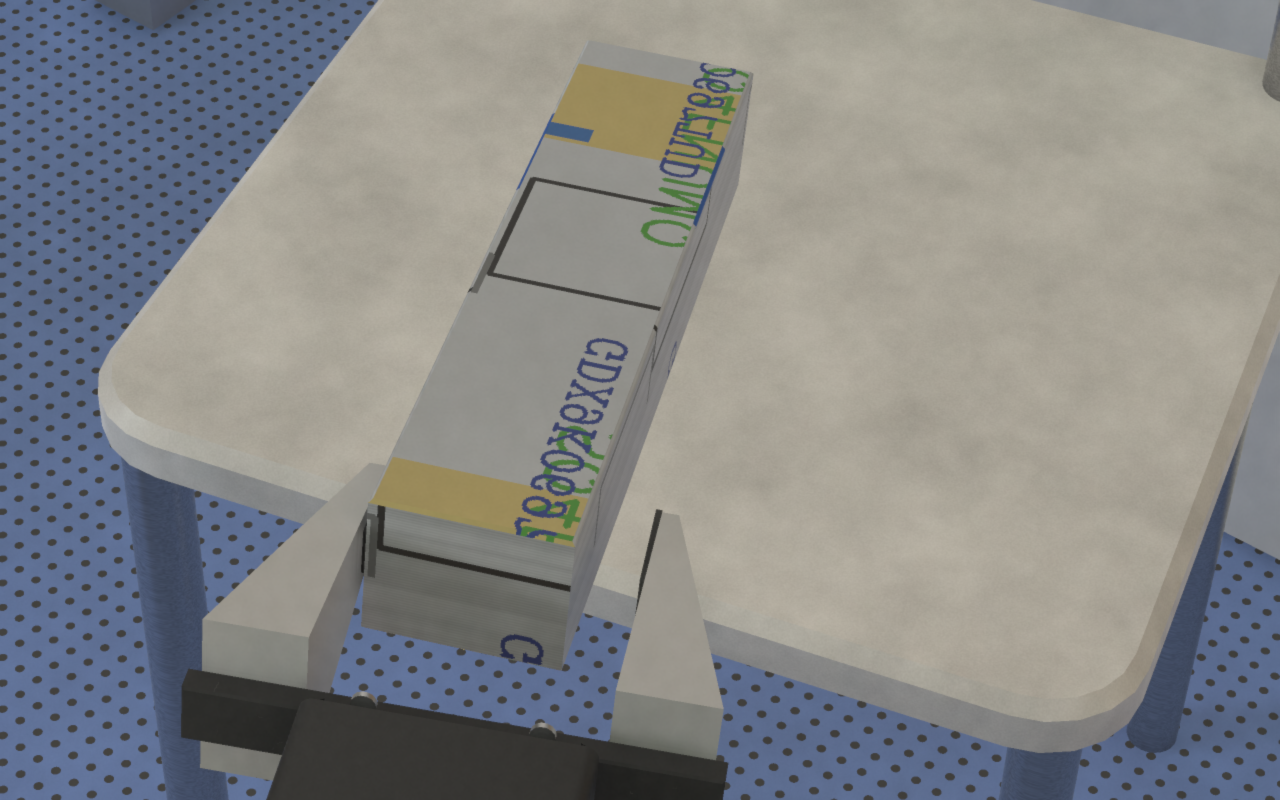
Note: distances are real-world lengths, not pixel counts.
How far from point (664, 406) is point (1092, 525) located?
0.582 ft

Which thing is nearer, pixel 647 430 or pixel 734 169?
pixel 647 430

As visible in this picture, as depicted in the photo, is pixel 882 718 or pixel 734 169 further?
pixel 882 718

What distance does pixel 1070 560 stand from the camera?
118.9 cm

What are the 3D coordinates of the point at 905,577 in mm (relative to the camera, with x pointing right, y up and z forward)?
(101, -68, 1181)

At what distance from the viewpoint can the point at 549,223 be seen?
69.8cm

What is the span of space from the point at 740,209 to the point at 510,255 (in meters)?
0.651

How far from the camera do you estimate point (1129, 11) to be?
5.401 ft

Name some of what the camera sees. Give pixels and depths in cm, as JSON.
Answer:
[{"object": "box", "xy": [557, 362], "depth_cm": 65.6}]

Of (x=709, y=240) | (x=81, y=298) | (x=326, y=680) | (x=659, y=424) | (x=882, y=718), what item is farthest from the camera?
(x=81, y=298)

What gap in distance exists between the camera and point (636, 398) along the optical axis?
65.9 centimetres

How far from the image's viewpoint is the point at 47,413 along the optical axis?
188.2cm

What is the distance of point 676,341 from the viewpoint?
71.4 cm

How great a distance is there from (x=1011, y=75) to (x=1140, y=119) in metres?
0.063

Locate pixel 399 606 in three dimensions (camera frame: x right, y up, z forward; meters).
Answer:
(-0.049, -0.042, 0.627)

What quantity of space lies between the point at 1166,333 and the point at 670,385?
8.23 inches

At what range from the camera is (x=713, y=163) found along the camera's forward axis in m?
0.725

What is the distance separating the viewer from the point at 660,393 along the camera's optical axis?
70.3cm
